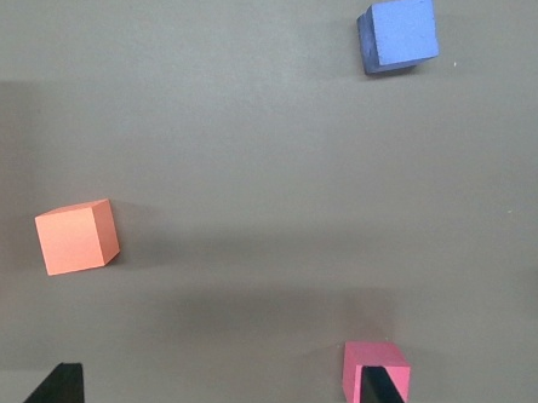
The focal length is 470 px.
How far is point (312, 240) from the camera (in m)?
0.536
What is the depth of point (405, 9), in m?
0.445
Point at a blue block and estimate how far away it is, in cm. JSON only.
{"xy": [396, 29], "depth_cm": 44.8}
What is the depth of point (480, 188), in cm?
52.9
